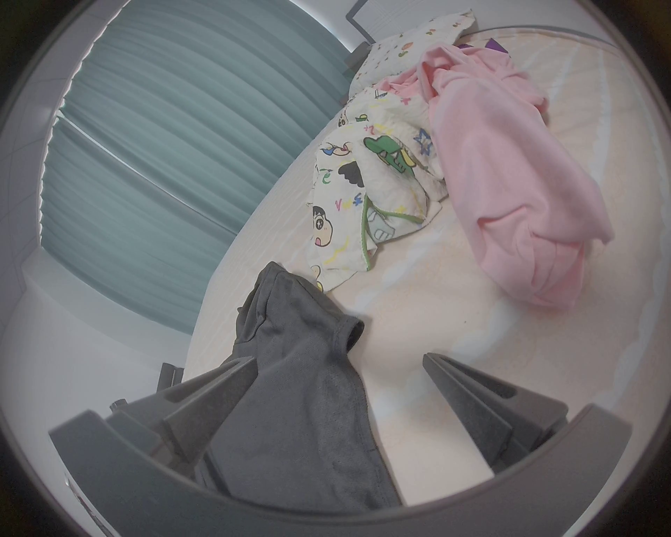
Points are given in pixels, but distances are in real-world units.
- Let me check the distance from the spot at pixel (x=302, y=266) to the spot at pixel (x=186, y=179). Tell me briefly.
- That's roughly 151.1 centimetres.
- between the spot at pixel (x=411, y=407) and the spot at pixel (x=229, y=335) which is further from camera
Tell me briefly.
- the spot at pixel (x=229, y=335)
- Checking: how far is the spot at pixel (x=425, y=120) from my camera right now? Tell me briefly.
- The camera is 10.6 centimetres from the spot at pixel (x=425, y=120).
